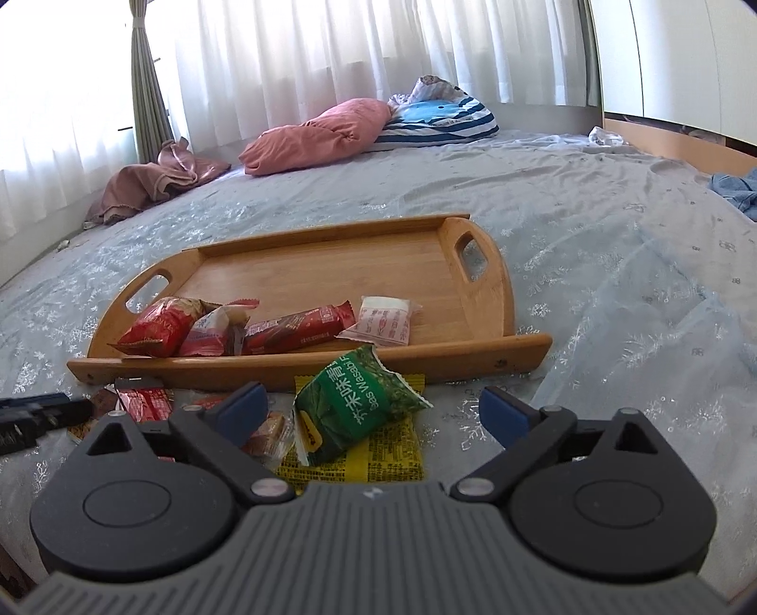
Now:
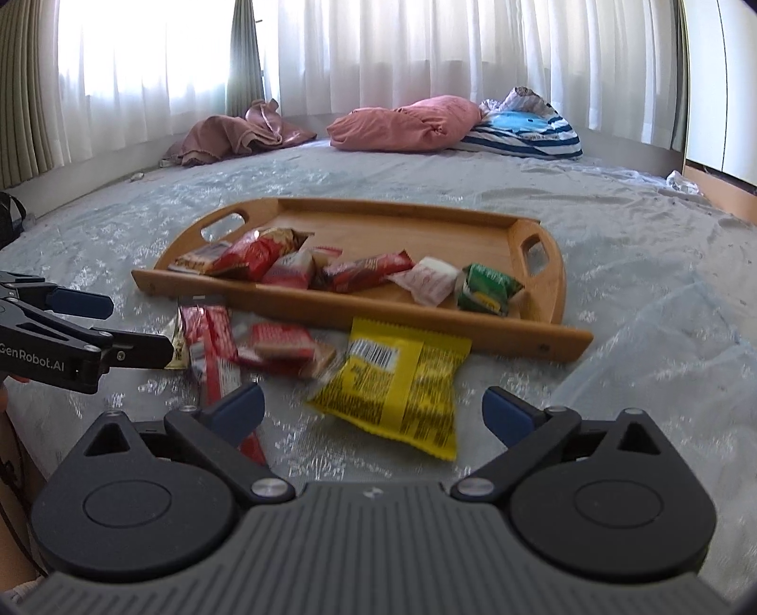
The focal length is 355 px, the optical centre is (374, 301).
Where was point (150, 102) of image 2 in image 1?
[63, 164]
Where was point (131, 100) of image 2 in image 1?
[44, 166]
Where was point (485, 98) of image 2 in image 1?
[392, 94]
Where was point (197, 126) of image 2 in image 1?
[112, 180]
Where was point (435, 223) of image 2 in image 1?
[362, 240]
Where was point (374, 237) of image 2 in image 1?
[300, 271]
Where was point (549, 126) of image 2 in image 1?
[461, 108]
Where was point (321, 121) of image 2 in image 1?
[232, 150]
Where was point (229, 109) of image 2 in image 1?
[141, 155]
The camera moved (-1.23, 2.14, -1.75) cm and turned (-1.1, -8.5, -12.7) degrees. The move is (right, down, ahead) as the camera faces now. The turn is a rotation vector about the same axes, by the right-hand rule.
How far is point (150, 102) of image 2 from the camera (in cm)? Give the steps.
Match in image 1: (63, 164)
Lens distortion: too large to triangulate
Depth by eye ~ 114.3 cm
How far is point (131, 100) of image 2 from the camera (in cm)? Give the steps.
Match in image 1: (44, 166)
Lens distortion: too large to triangulate
Depth by eye ~ 104.1 cm
